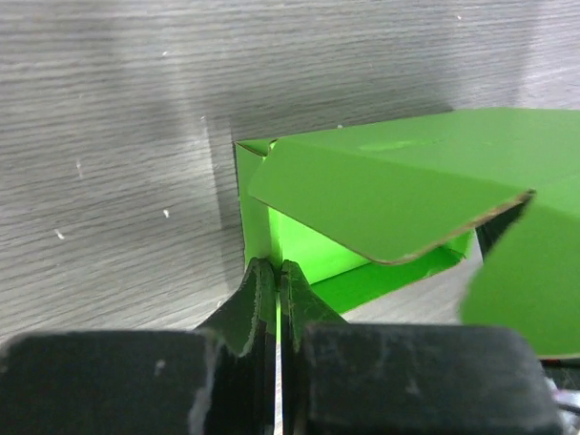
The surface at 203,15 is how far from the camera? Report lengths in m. 0.119 meters
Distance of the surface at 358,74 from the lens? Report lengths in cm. 15.8 centimeters
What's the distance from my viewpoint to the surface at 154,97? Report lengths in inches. 4.7 inches
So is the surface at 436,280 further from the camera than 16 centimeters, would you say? yes
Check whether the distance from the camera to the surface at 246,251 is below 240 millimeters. yes
